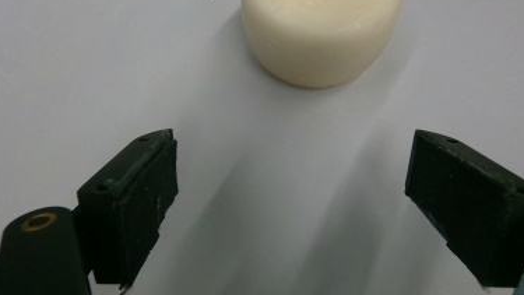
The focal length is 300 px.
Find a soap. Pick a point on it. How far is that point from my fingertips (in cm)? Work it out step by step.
Where the fingertips would meet: at (293, 144), depth ≈ 11.2 cm
Soap: at (322, 18), depth ≈ 11.0 cm
Ahead = object depth − fingertip depth = 11.0 − 11.2 = -0.2 cm
Right of the fingertips ≈ 1.0 cm
Down from the fingertips ≈ -4.6 cm
Total distance = √(ahead² + right² + down²) = √((-0.2)² + 1.0² + (-4.6)²) = 4.7 cm
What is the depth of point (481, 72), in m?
0.137
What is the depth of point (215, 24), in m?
0.156
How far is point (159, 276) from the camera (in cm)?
11.0
